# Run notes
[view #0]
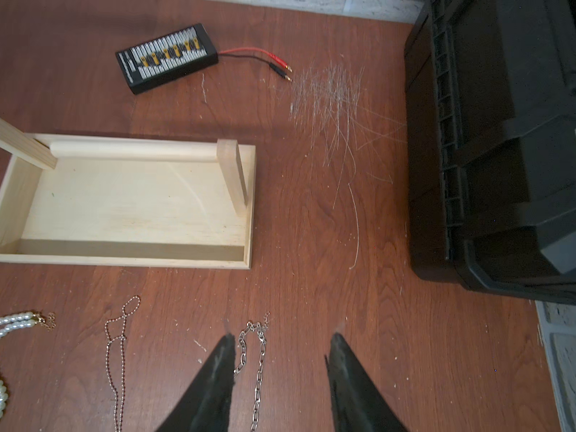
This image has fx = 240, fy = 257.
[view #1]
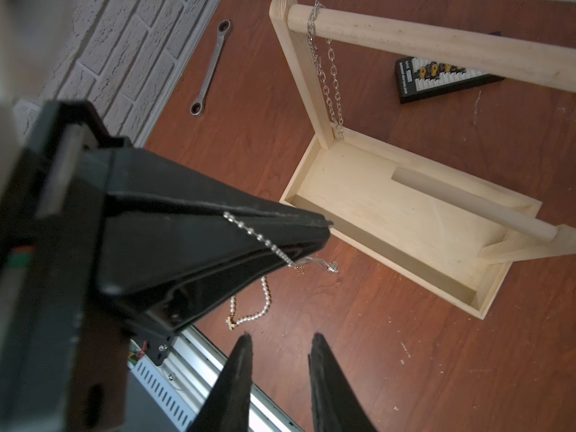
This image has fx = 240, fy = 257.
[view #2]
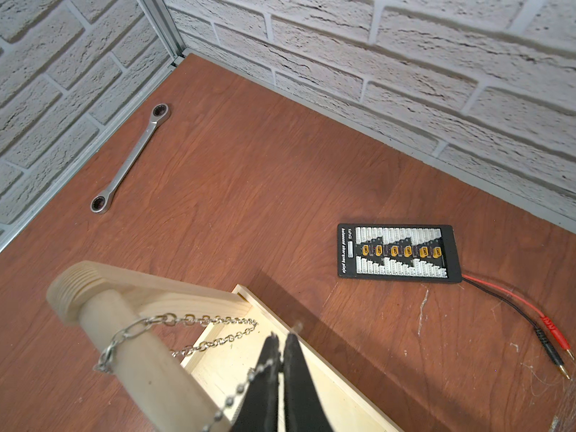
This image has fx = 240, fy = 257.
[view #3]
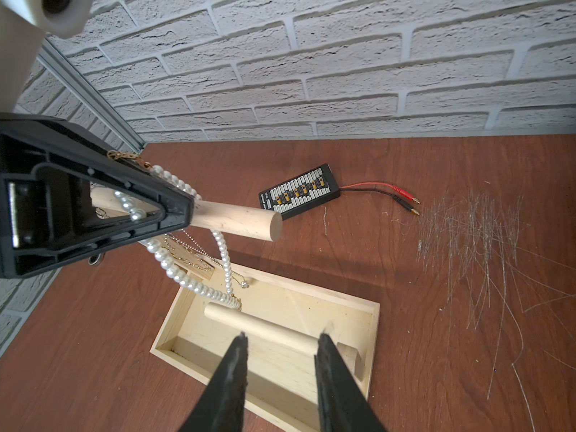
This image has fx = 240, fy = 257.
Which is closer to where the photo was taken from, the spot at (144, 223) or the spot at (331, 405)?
the spot at (331, 405)

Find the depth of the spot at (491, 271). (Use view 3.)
0.313m

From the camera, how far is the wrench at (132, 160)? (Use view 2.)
0.432m

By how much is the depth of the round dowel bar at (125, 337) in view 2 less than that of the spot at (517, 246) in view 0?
0.089m

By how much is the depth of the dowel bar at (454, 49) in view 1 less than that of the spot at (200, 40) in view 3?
0.289m

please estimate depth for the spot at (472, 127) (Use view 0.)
0.239m

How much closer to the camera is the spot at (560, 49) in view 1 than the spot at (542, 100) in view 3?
0.234m

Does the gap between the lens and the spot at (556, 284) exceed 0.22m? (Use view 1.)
yes

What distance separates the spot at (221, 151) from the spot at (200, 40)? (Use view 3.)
0.215m

